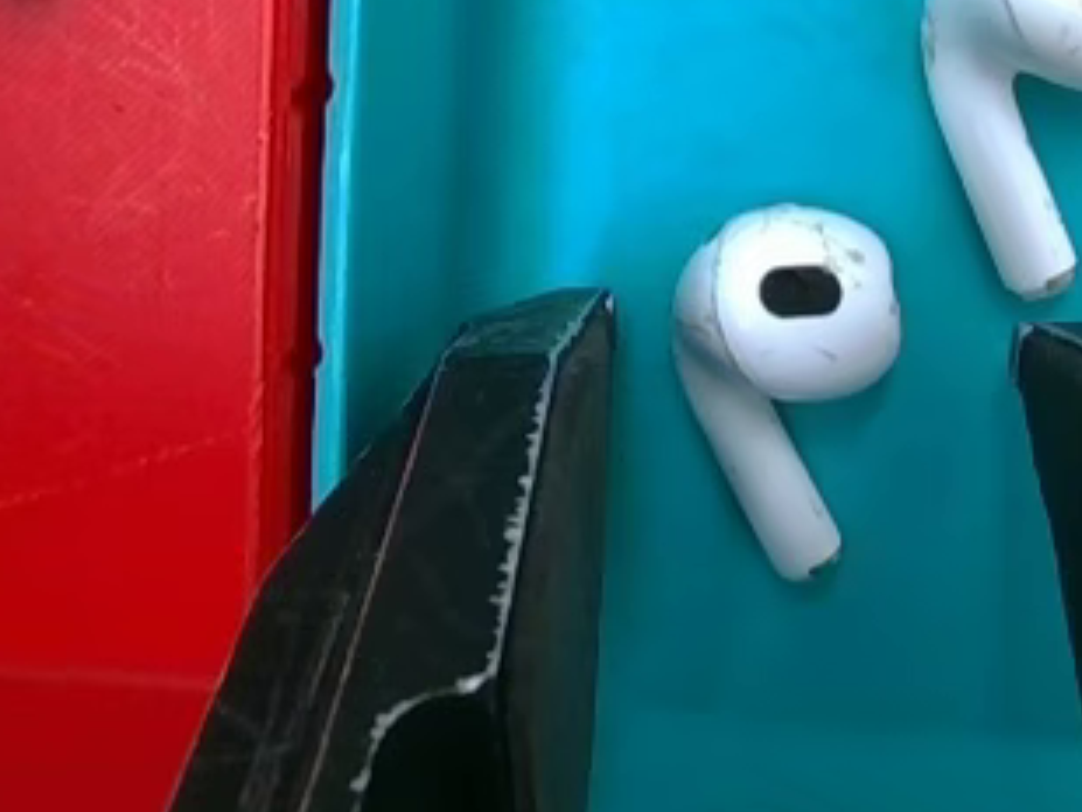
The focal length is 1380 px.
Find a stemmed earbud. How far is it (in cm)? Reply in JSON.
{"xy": [789, 316], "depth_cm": 9.9}
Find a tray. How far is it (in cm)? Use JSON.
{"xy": [604, 54], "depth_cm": 10.6}
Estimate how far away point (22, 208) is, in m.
0.110
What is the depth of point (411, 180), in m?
0.096
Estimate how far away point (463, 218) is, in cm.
10.4
